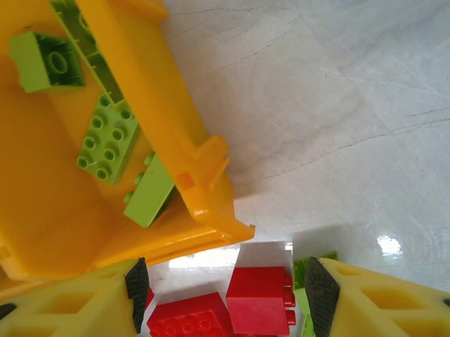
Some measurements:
In a selfie-style mirrored version of this photo, is the lime green brick seen at (x=148, y=201) on the left side?
A. no
B. yes
A.
Pick the item nearer the photo's right edge: the lime green lego seen at (x=46, y=60) or the lime green brick seen at (x=148, y=201)?
A. the lime green lego
B. the lime green brick
B.
With x increasing rightward, is the step dx from the image centre to the lime green lego seen at (x=46, y=60) positive?
A. yes
B. no
B.
